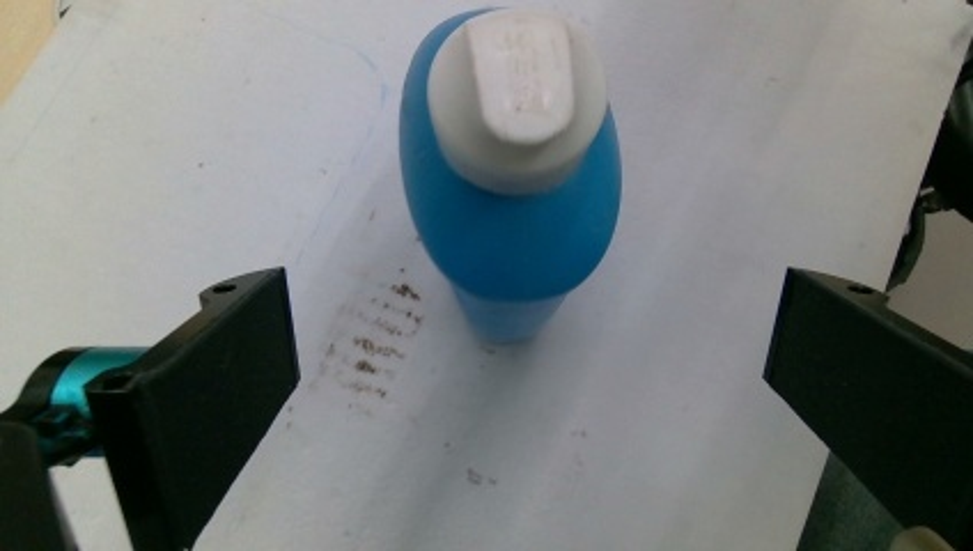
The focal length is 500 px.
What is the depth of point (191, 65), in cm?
29.4
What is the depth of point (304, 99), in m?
0.291
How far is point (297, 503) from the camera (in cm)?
25.3
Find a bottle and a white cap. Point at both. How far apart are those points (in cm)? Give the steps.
Bottle: pixel (508, 141), depth ≈ 7.8 cm
White cap: pixel (517, 97), depth ≈ 7.8 cm
Offset across the image ≈ 0.7 cm
Depth offset = 7.8 - 7.8 = 0.0 cm
Total distance = √(offset across the image² + depth offset²) = √(0.7² + 0.0²) = 0.7 cm
